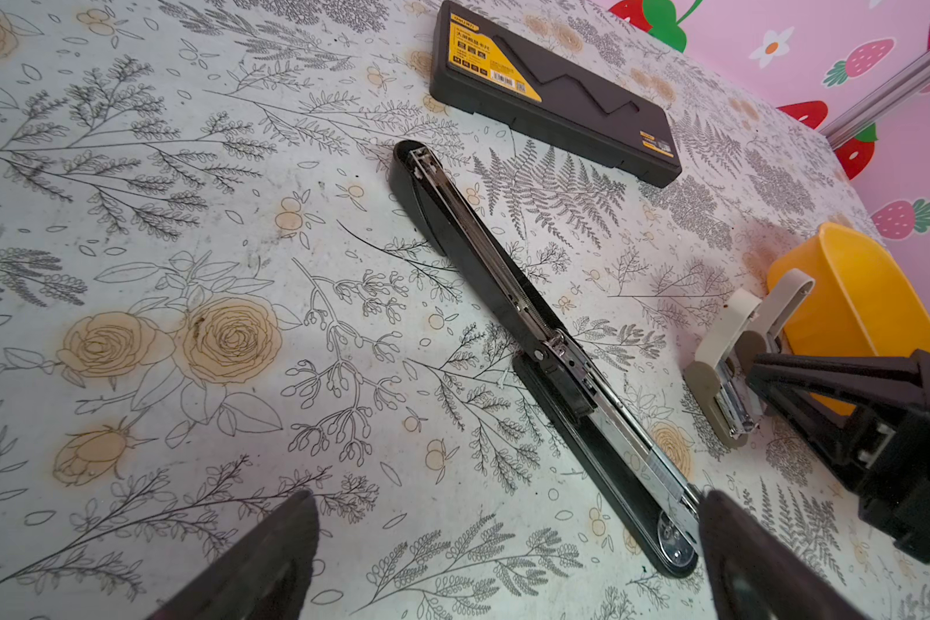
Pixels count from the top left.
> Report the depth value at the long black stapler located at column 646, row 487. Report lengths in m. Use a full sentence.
The long black stapler located at column 646, row 487 sits 0.217 m from the camera.
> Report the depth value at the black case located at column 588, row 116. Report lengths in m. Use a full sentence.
The black case located at column 588, row 116 sits 0.347 m from the camera.
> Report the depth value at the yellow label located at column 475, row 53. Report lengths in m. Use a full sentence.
The yellow label located at column 475, row 53 sits 0.307 m from the camera.
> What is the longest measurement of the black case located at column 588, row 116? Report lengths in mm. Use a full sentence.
The longest measurement of the black case located at column 588, row 116 is around 248 mm.
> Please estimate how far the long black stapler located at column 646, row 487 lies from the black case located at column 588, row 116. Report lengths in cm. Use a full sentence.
From the long black stapler located at column 646, row 487 to the black case located at column 588, row 116 it is 27.8 cm.
